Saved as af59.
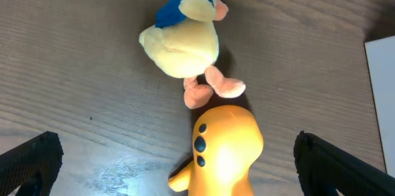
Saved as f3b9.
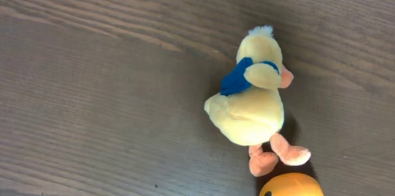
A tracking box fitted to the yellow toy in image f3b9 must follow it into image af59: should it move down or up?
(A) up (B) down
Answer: A
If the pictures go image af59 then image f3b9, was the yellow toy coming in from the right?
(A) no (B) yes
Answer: A
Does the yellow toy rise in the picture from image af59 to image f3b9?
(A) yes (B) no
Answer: B
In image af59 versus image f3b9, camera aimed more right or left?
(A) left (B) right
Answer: B
